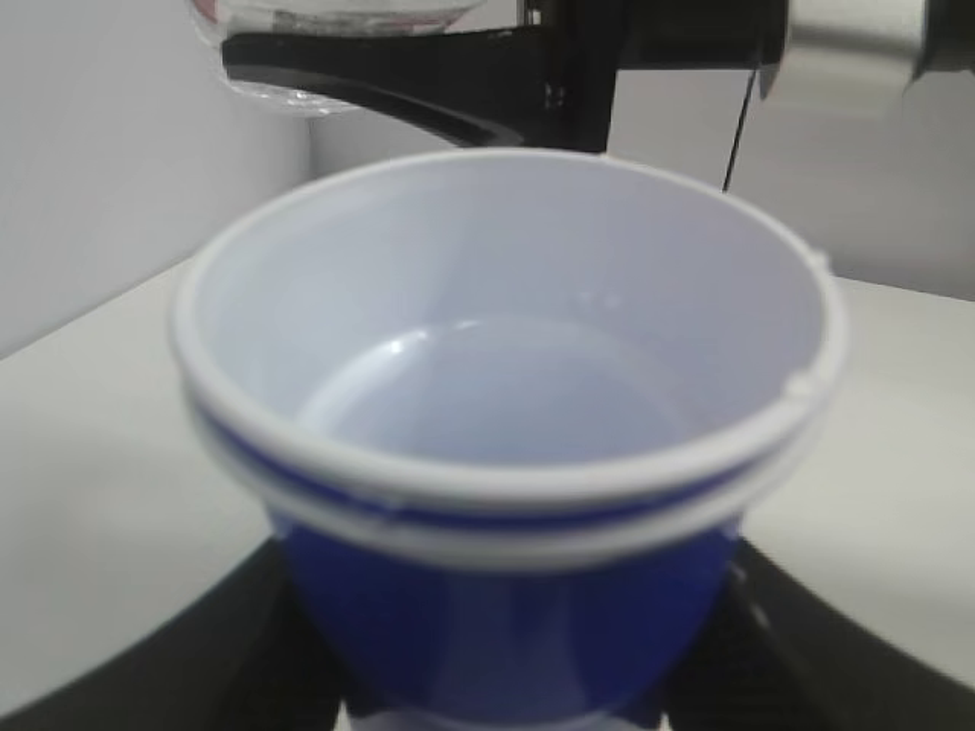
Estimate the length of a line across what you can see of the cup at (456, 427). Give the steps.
Physical size ≈ 7.2 cm
Endpoints: (327, 639), (620, 161)
Apparent size = √((620 − 327)² + (639 − 161)²) = 561 px
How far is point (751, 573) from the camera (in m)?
0.09
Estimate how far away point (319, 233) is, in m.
0.10
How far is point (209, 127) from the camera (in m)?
0.54
